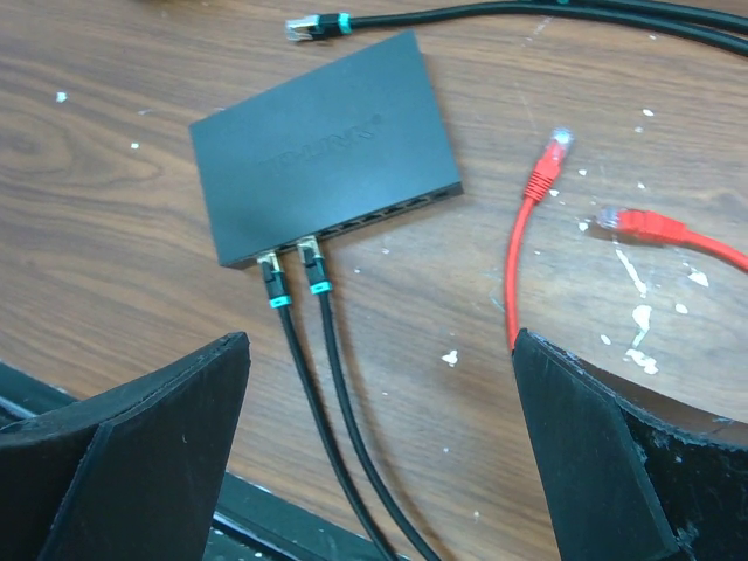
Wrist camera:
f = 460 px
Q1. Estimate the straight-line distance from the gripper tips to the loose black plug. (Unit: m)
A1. 0.250m

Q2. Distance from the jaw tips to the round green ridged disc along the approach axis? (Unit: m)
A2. not in frame

